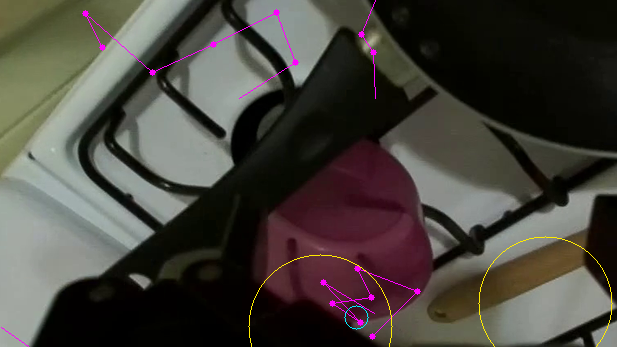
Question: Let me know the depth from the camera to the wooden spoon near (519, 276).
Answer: about 381 mm

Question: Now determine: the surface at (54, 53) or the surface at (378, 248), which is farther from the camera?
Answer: the surface at (54, 53)

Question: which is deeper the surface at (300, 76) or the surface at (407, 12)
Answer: the surface at (300, 76)

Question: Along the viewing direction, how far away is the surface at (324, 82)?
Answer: about 252 mm

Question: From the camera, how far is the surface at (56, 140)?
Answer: about 382 mm

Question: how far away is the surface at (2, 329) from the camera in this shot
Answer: about 347 mm

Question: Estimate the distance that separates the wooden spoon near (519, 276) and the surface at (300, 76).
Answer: about 187 mm

